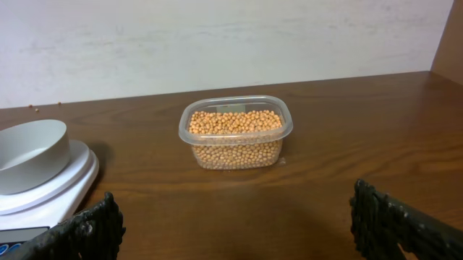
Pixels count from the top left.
Operator: how far left-right is the bowl seen at column 34, row 141 relative to the hand
Options: right 298 millimetres | left 298 millimetres
Robot: left 298 millimetres
Operator: How far should you strafe to line up with the scale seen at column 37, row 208?
Options: left 236 millimetres | right 236 millimetres
Robot: left 236 millimetres
Operator: Along the approach vector, what's the offset from the TCP to the scale?
Options: 291 millimetres | 145 millimetres | 412 millimetres | 206 millimetres
Robot: 145 millimetres
Operator: remaining TCP advance to the bowl seen at column 34, row 141?
Options: 390 millimetres | 147 millimetres | 636 millimetres | 239 millimetres
Robot: 239 millimetres
